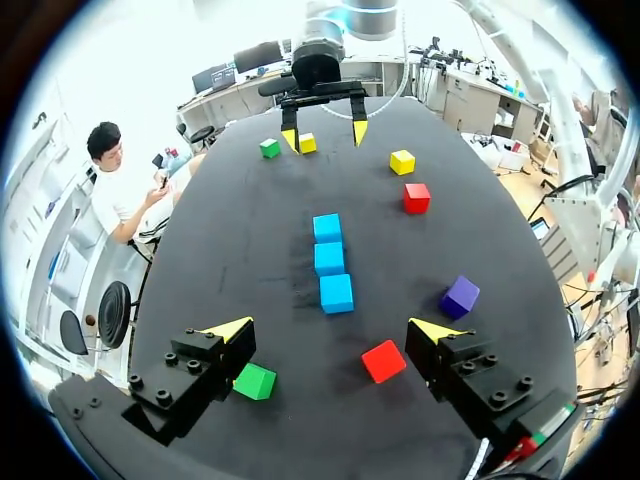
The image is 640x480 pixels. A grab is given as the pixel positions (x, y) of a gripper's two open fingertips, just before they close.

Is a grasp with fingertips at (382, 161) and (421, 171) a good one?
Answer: Yes

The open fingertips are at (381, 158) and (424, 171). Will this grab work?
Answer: Yes

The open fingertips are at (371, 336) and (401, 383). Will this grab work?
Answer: Yes

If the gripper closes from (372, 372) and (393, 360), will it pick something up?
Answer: No

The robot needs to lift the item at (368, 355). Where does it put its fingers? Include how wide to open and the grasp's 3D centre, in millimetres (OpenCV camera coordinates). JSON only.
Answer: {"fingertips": [[356, 376], [404, 348]], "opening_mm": 53, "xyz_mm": [48, 112, 173]}

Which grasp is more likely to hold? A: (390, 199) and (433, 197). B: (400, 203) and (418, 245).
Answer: A

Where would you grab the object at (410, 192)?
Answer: [[397, 203], [431, 202]]

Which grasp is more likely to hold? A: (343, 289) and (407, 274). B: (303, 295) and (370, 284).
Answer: B

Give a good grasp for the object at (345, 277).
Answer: [[314, 299], [361, 295]]

